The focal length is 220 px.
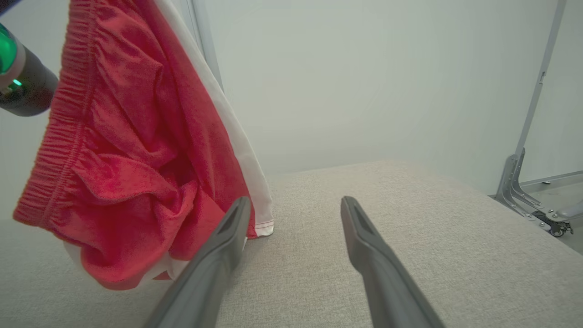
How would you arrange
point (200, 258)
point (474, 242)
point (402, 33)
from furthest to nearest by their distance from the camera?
point (402, 33), point (474, 242), point (200, 258)

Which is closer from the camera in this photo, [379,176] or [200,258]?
[200,258]

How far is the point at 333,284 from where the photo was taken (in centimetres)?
22.3

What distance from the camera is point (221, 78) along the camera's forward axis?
661 millimetres

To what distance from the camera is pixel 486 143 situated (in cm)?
77.3

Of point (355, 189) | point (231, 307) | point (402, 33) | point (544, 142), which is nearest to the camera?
point (231, 307)

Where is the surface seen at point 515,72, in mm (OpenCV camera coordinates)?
(702, -345, 674)

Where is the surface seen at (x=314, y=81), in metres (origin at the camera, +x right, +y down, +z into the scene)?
(0.069, -0.304, 0.677)

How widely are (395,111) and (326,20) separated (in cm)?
33.9

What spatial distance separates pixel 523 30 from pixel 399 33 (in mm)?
384

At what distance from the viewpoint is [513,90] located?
2.293ft

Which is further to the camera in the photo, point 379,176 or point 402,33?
point 402,33

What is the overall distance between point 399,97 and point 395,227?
565mm

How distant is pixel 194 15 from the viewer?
0.603m

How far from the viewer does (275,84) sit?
0.676 meters

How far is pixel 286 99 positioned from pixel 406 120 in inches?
15.66

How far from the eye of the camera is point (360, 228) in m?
0.087

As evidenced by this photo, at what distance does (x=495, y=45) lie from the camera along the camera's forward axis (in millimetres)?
642

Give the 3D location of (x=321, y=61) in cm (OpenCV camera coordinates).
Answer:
(8.7, -35.3, 65.5)

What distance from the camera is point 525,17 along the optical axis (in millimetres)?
611

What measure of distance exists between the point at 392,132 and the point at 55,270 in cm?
84.4

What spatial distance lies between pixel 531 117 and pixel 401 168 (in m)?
0.672

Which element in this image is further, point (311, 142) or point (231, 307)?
point (311, 142)
